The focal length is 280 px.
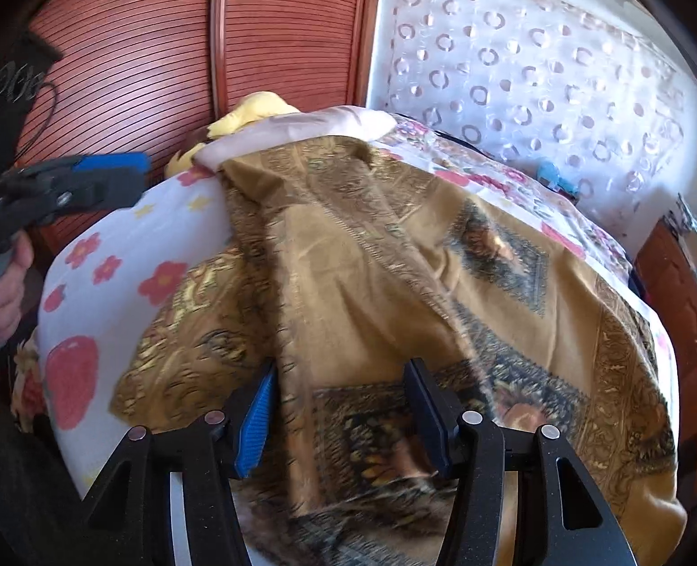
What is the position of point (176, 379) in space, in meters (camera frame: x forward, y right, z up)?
(0.107, -0.080, -0.044)

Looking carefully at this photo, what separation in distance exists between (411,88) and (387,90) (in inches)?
8.22

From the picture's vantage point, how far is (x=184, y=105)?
1.808 feet

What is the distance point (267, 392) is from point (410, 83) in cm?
226.5

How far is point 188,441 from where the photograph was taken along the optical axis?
57 millimetres

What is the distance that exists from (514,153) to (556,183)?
373 millimetres

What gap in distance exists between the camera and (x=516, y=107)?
1.361m

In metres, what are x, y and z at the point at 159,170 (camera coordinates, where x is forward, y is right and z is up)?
(0.598, -0.513, 0.317)

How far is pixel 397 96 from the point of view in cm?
180.7

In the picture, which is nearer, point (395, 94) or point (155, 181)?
point (155, 181)

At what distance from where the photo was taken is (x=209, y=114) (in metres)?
0.635

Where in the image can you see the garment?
[390, 267]

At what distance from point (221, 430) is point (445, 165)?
1191 millimetres

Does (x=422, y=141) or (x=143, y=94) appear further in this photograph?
(x=422, y=141)

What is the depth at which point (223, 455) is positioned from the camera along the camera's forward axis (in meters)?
0.058

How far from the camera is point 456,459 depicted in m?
0.059

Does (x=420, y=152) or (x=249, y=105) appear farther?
(x=420, y=152)

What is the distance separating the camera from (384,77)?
1.752 metres
